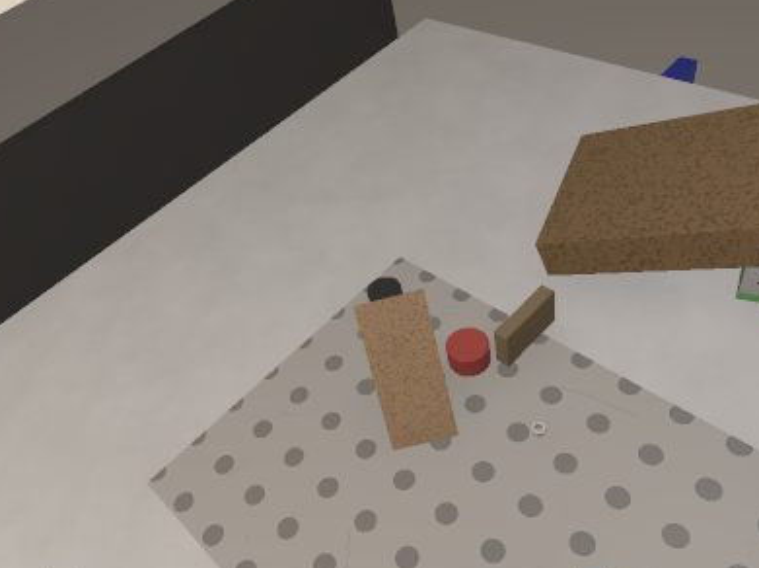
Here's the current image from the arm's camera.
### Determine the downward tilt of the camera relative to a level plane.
Approx. 45 deg.

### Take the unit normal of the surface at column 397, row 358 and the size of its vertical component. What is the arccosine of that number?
Approx. 57 deg.

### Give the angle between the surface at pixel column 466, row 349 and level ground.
Approx. 1 deg.

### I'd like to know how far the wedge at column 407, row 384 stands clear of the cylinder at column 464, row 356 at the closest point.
Approx. 0.7 cm.

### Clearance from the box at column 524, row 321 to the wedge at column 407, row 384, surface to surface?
Approx. 4.6 cm.

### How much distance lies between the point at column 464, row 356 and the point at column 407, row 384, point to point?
Approx. 5.8 cm.

